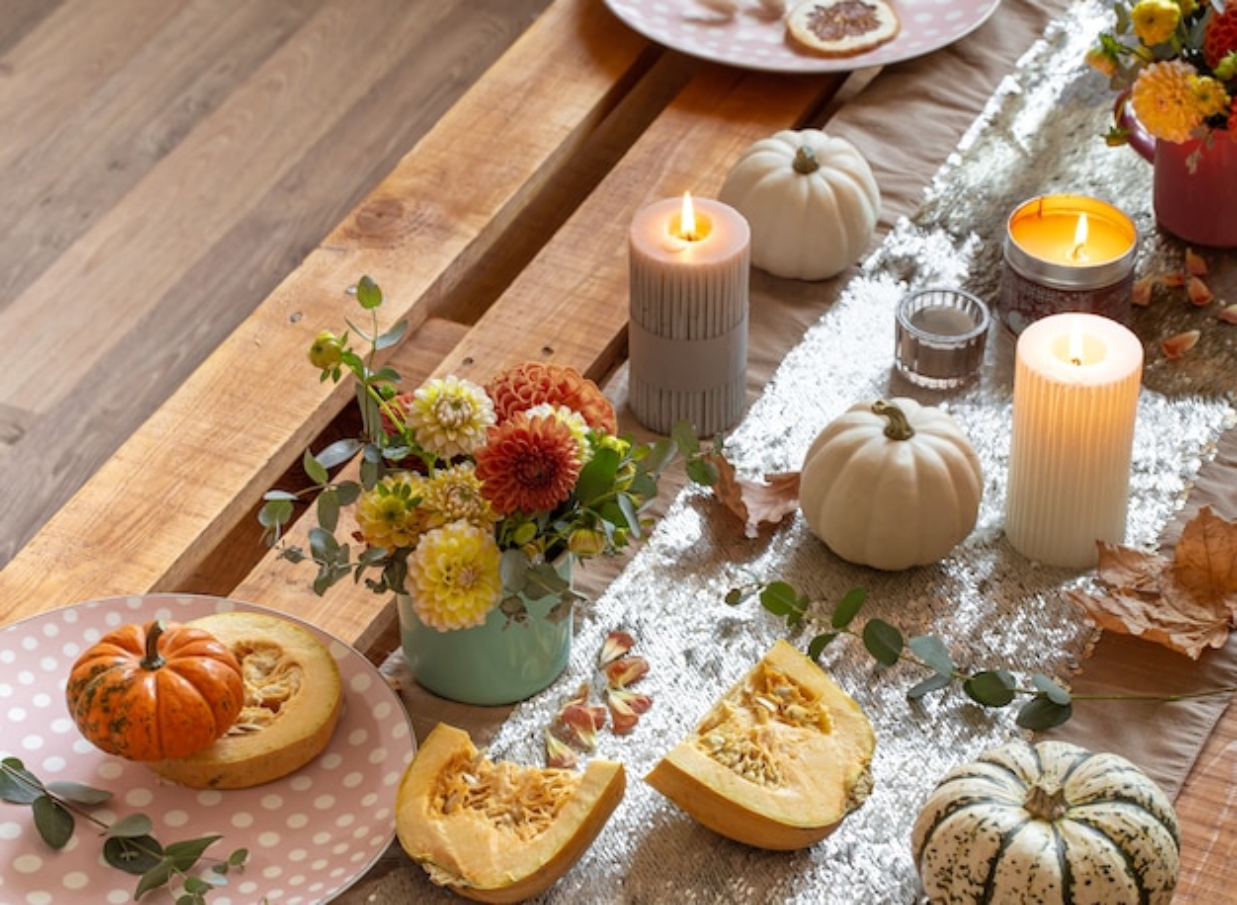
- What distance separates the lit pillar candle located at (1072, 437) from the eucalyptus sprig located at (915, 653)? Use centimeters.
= 16.3
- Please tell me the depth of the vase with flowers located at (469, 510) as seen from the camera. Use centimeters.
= 169.8
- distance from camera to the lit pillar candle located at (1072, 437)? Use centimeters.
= 185.0
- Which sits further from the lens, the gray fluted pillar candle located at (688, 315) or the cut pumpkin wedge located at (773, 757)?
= gray fluted pillar candle
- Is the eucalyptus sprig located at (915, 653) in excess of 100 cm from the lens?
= yes
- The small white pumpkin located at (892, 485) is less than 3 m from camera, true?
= yes
